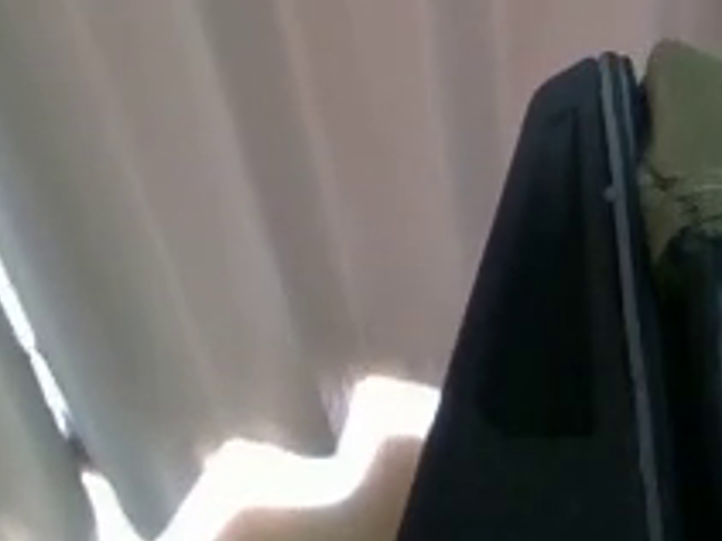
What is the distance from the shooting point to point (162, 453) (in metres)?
1.17

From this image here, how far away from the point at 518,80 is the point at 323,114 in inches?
7.47

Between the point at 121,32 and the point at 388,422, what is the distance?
1.851 feet

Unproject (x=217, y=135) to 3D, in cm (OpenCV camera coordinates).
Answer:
(-11.3, -11.2, 93.6)

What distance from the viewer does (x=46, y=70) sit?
2.879ft

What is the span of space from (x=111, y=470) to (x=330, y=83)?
440mm

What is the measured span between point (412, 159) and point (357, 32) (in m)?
0.15

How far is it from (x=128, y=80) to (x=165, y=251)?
180 mm

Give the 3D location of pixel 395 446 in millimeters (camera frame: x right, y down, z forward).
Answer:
(42, 191, 1269)

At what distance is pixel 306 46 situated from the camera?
3.090 feet

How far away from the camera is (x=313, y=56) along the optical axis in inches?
37.33

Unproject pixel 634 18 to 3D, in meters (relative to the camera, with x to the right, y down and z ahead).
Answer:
(0.253, -0.234, 1.001)

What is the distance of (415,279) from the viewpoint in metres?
1.14

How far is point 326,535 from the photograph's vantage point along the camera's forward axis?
47.72 inches

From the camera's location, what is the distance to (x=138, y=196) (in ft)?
3.22

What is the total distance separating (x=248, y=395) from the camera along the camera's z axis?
3.814 ft

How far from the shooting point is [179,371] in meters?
1.12

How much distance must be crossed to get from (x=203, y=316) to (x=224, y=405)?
0.12 meters
